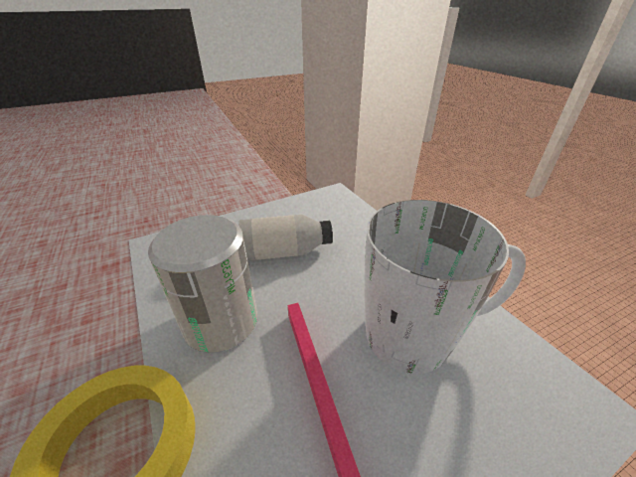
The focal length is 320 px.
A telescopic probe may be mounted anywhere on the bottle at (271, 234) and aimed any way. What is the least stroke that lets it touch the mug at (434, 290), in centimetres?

Roughly 9.6cm.

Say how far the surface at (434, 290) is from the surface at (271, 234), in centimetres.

Roughly 21.4cm.

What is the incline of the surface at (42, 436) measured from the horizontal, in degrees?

Roughly 0°.

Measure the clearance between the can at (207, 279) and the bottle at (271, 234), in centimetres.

Roughly 4.2cm.

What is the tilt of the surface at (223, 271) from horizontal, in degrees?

Roughly 90°.

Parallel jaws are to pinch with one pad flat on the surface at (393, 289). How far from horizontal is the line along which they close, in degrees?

Roughly 2°.

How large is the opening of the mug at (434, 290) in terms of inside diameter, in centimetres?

Roughly 9.7cm.

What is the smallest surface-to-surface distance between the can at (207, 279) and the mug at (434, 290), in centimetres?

Roughly 10.0cm.

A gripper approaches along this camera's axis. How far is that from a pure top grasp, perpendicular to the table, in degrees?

Roughly 53°.

